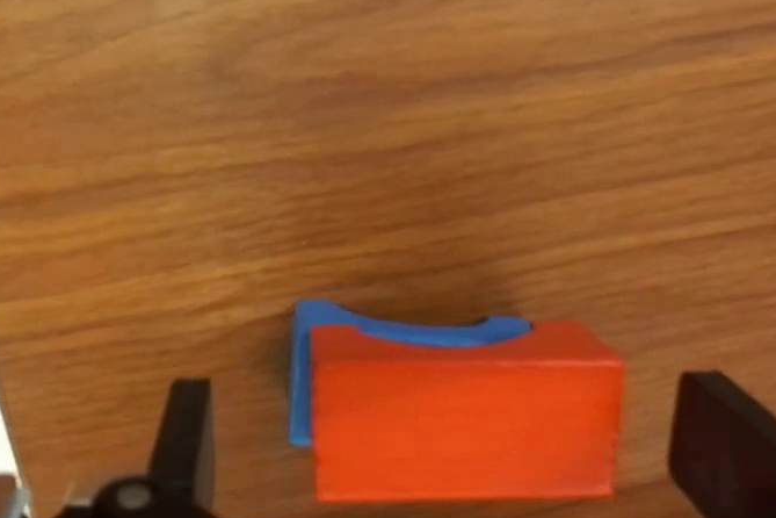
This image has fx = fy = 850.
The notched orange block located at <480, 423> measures 3.2 centimetres across.
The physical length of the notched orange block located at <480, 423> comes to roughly 6.2 centimetres.
